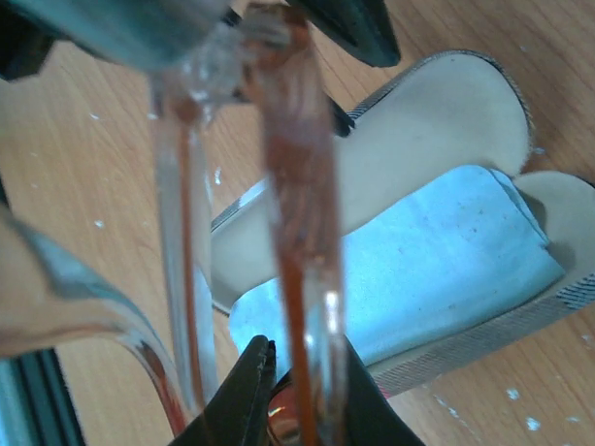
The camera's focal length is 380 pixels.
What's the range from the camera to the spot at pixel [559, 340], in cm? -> 14.6 centimeters
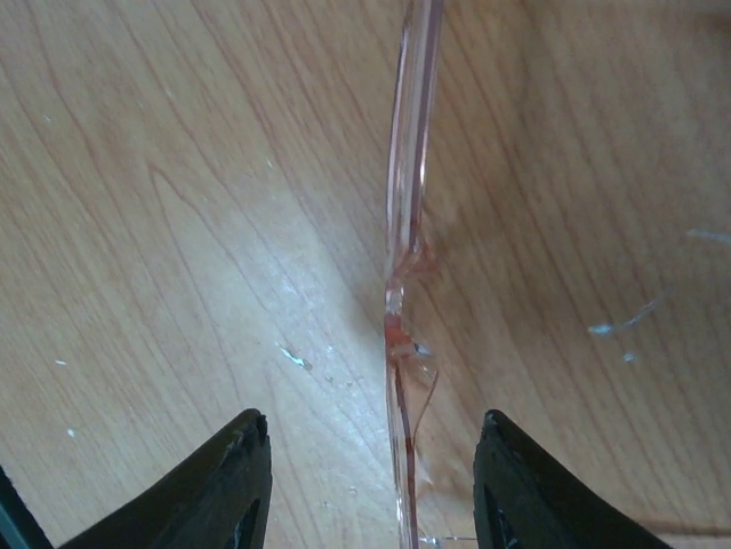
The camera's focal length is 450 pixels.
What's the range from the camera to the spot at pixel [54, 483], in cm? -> 16.4 centimeters
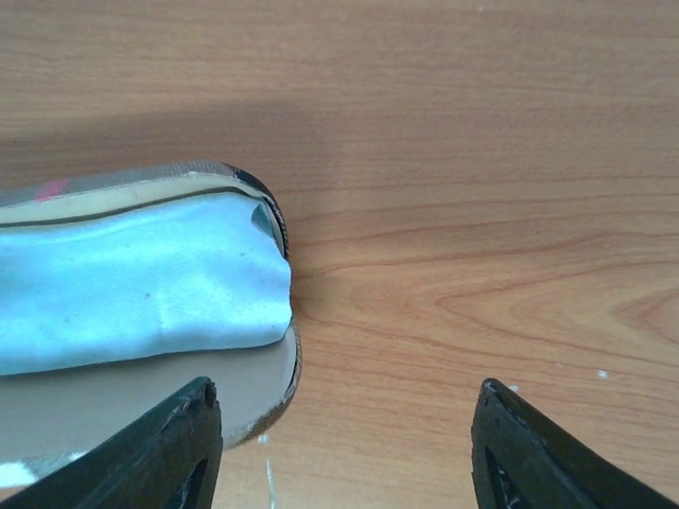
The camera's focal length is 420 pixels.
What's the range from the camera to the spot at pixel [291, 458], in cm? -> 16.8 centimeters
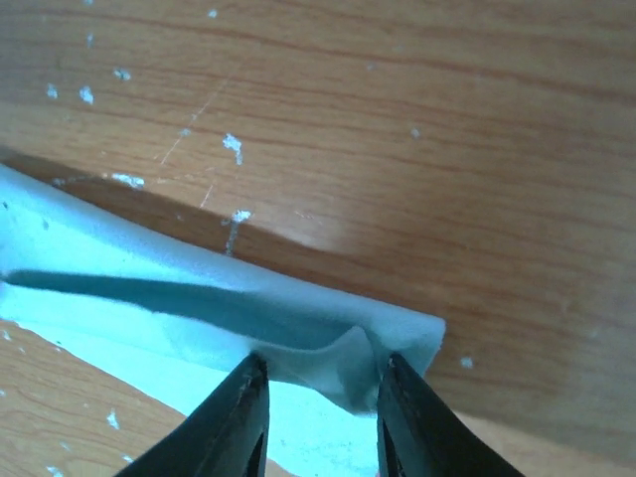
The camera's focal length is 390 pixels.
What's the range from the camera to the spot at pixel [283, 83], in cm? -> 8.5 centimeters
